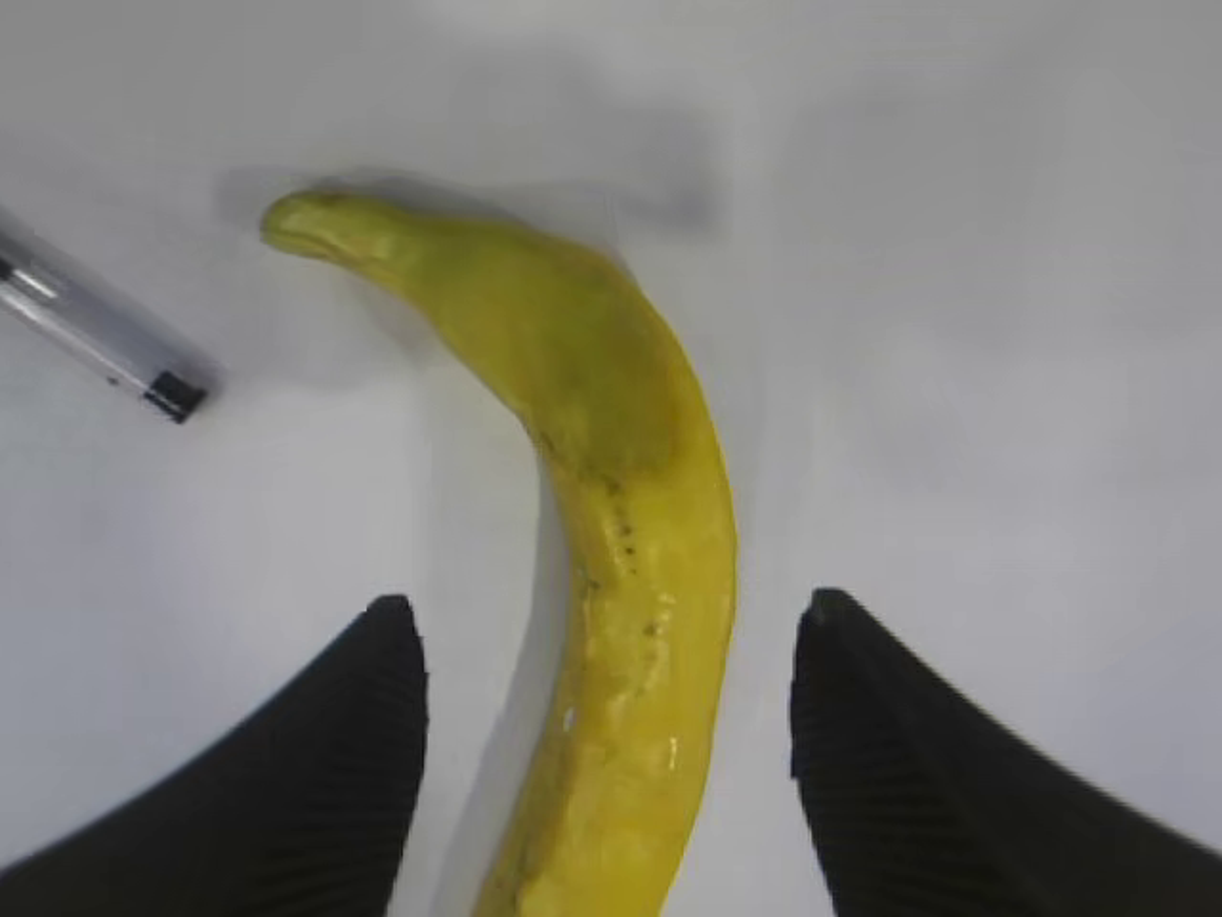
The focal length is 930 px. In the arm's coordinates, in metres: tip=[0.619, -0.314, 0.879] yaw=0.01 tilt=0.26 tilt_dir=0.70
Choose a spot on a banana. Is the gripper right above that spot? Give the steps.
Banana: at (631, 518)
Spot straight below the gripper: (538, 477)
Offset right in the picture ≈ 0.015 m
Offset up in the picture ≈ -0.005 m
Picture right, in the arm's axes = (cos(yaw), sin(yaw)) = (cos(0.01), sin(0.01)) = (1.000, 0.010)
Picture up, in the arm's axes = (-sin(yaw), cos(yaw)) = (-0.010, 1.000)
Move = offset right · picture right + offset up · picture up = 0.015 · (1.000, 0.010) + (-0.005) · (-0.010, 1.000) = (0.015, -0.005) m
New position = tip + move = (0.619, -0.314) + (0.015, -0.005) = (0.634, -0.319) m
Length of the move = √(0.015² + (-0.005)²) = 0.016 m
Lined up (within 0.02 m)? 0.016 < 0.02, so yes
